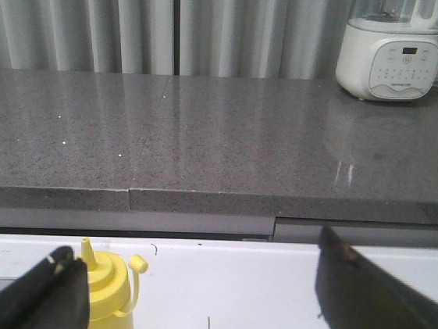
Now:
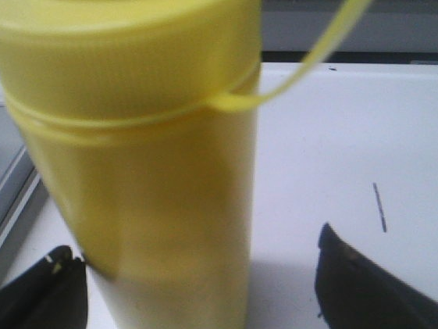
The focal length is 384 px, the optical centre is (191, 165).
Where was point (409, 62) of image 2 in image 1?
[241, 240]
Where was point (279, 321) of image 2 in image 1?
out of view
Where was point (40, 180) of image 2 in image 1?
hidden
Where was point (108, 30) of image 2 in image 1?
[88, 302]
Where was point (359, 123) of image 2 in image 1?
[208, 279]
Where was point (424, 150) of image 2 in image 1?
[237, 296]
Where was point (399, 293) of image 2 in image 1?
on the gripper
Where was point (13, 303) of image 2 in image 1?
on the gripper
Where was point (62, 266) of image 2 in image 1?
on the gripper
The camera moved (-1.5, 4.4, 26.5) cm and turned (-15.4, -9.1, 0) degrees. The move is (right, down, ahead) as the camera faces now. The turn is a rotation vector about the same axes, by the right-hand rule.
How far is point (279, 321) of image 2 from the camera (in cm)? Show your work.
Match in image 1: out of view, so can't triangulate
Depth ≈ 19.1 cm
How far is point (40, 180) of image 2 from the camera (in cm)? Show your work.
Match in image 1: hidden, so can't triangulate
Depth ≈ 25.9 cm
